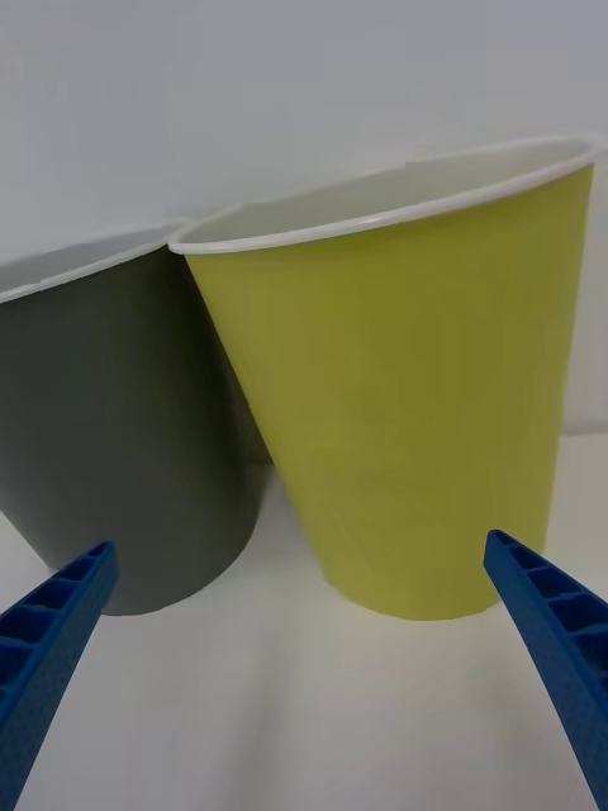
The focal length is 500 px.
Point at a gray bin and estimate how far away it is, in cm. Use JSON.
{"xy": [113, 431], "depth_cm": 27.5}
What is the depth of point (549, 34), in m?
0.285
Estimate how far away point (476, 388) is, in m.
0.206
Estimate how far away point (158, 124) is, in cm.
35.4
